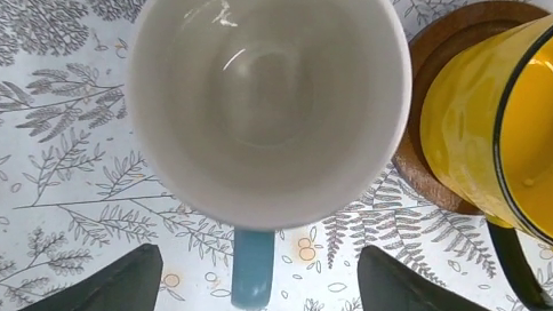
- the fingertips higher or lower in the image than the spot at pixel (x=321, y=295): higher
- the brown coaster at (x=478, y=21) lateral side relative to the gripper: right
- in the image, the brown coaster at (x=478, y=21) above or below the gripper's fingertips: above
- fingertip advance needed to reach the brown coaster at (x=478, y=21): 12.5 cm
